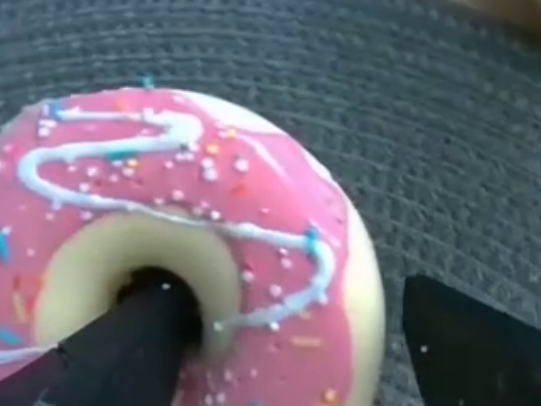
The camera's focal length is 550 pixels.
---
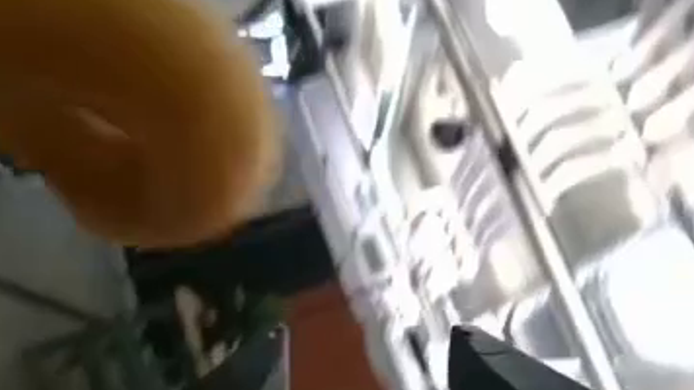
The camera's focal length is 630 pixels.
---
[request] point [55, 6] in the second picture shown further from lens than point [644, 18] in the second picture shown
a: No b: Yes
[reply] a
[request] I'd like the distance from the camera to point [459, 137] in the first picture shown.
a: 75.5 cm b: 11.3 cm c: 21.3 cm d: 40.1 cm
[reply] b
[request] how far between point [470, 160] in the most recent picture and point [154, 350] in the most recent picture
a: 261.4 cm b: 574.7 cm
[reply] a
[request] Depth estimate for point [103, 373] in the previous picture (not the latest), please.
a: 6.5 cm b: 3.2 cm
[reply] a
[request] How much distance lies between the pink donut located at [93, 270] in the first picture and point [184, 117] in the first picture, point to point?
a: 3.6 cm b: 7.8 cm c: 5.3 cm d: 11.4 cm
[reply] a
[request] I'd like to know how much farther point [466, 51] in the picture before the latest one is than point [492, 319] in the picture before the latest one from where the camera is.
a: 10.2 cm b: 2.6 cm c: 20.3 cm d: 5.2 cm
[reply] b
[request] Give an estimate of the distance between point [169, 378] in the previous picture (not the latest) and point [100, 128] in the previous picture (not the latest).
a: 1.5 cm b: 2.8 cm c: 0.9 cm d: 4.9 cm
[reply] d
